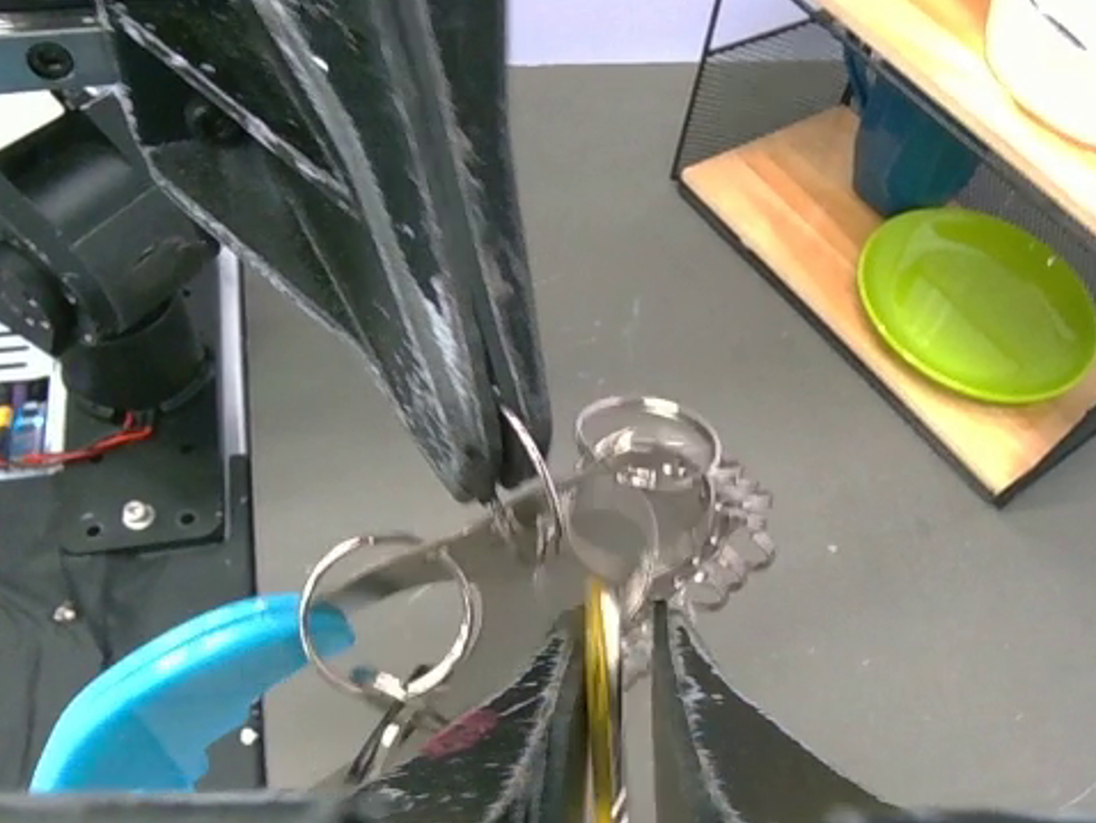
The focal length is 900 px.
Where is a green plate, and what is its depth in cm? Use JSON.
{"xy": [971, 299], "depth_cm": 54.1}
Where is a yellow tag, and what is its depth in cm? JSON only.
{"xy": [597, 654], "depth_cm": 13.1}
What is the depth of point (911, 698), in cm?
43.9
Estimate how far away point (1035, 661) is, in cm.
46.0
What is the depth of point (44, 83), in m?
0.130
